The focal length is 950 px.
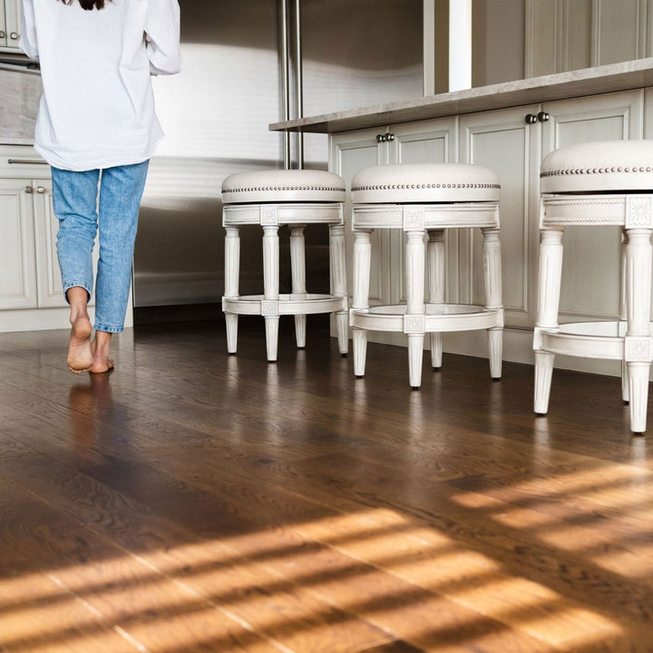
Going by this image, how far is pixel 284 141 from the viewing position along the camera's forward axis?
4.90m

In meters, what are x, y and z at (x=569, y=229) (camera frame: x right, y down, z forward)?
(0.68, -0.27, 2.68)

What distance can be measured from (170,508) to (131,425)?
65 centimetres

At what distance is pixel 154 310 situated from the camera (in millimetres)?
4602

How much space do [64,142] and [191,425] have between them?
3.72ft

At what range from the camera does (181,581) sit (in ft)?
3.59

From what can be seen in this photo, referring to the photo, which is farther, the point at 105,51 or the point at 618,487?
the point at 105,51

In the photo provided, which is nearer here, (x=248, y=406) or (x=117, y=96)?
(x=248, y=406)

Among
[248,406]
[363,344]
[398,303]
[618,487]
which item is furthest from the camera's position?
[398,303]

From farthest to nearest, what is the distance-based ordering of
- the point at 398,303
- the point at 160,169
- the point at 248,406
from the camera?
the point at 160,169 → the point at 398,303 → the point at 248,406

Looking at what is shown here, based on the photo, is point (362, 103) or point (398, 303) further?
point (362, 103)

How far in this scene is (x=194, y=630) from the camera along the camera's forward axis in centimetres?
96

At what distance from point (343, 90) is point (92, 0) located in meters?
2.38

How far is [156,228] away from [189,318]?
0.47 metres

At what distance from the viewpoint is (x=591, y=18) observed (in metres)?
4.98

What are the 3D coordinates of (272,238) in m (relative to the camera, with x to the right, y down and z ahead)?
(-0.17, -0.28, 2.98)

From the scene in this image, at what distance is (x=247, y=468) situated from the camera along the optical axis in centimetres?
163

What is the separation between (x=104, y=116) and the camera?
9.02 ft

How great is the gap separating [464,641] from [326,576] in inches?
8.9

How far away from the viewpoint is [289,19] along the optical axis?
189 inches

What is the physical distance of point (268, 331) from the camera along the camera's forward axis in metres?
3.00

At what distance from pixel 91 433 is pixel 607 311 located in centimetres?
145

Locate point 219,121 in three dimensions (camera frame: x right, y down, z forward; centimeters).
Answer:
(-53, -102, 471)
